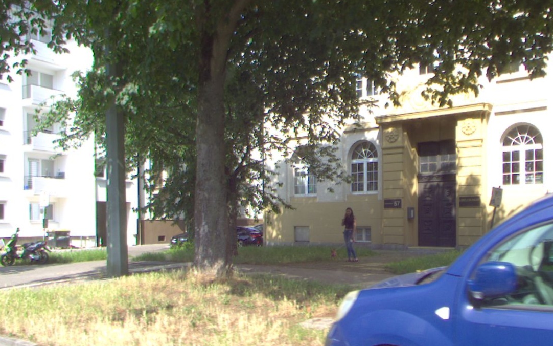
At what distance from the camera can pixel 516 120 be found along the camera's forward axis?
18216 millimetres

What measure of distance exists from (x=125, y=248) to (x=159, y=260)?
4352 mm

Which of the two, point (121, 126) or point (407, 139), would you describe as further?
point (407, 139)

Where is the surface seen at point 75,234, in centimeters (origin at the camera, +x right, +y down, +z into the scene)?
(-1343, 400, 3491)

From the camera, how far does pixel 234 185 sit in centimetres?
1686

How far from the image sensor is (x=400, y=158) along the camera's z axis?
20581 mm

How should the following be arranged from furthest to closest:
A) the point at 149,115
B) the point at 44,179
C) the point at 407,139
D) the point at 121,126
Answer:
the point at 44,179 → the point at 407,139 → the point at 149,115 → the point at 121,126

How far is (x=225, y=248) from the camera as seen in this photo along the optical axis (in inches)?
403

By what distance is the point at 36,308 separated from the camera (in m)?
8.08

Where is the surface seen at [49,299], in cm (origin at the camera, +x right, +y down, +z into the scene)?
(-379, 205, 864)

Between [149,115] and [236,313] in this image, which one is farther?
[149,115]

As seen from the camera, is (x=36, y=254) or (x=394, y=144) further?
(x=394, y=144)

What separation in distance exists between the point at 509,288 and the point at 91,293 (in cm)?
766

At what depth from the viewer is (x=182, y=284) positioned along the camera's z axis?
9663 mm

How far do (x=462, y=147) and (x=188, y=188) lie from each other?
34.6 ft

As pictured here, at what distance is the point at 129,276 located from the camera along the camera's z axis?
40.9 ft

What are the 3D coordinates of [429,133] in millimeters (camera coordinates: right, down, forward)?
(6369, -1559, 20562)

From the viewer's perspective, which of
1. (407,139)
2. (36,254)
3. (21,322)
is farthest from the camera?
(407,139)

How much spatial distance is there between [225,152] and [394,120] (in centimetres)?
1180

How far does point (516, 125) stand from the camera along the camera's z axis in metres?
18.5

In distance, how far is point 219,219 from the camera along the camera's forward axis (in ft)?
33.8

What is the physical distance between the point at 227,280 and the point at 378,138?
13720 millimetres

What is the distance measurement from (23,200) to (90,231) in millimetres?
4380
